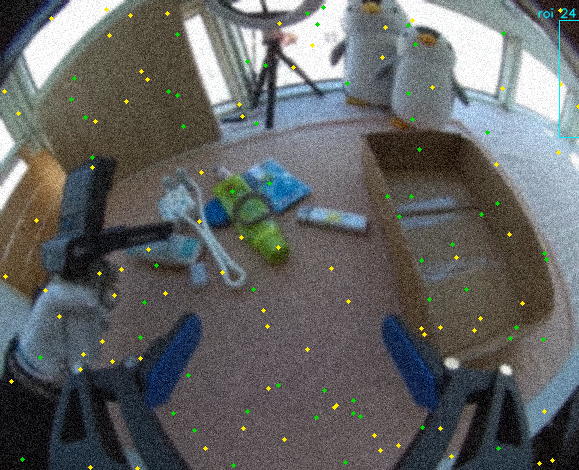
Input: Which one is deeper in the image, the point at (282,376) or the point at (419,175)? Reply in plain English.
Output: the point at (419,175)
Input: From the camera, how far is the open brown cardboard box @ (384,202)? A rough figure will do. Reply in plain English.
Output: 202 mm or so.
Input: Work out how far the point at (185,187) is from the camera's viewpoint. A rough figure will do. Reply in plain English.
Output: 336 mm or so.
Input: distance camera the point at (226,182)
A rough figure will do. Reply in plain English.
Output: About 297 mm from the camera.
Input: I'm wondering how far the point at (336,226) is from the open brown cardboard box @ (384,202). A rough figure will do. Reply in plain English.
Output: Best guess: 63 mm.
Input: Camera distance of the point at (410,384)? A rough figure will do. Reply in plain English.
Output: It's 70 mm away.
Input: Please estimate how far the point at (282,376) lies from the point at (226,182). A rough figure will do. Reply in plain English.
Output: roughly 255 mm
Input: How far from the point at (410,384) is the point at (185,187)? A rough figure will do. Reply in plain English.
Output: Roughly 386 mm in a straight line.
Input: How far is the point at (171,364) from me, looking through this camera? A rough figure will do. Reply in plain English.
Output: 72 mm.
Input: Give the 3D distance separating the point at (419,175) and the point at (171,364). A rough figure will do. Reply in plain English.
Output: Just about 335 mm.
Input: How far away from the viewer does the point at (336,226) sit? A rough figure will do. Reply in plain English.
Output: Maybe 245 mm.
